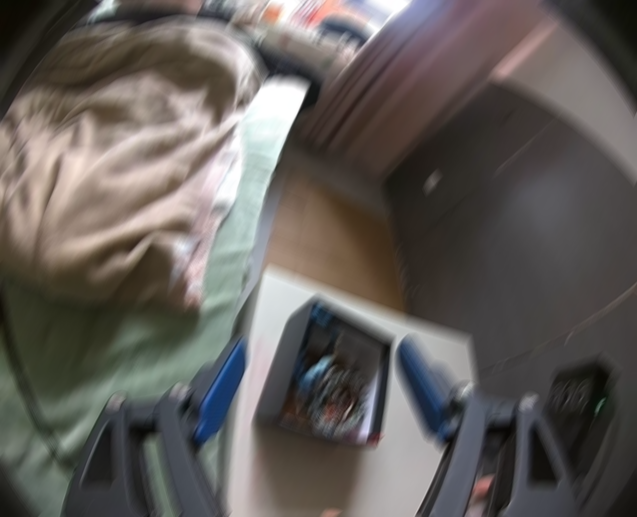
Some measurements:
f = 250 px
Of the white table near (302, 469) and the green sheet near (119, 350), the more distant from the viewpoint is the white table.
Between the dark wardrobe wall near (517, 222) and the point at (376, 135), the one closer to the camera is the dark wardrobe wall near (517, 222).
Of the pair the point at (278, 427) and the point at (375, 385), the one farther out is the point at (375, 385).
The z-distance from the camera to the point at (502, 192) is 30 inches.
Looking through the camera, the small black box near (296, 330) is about 9 inches away.
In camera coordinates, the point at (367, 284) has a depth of 41 inches.
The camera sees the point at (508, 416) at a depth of 2 inches.
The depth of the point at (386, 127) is 49 inches.
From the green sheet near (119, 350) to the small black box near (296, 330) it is 7 inches.
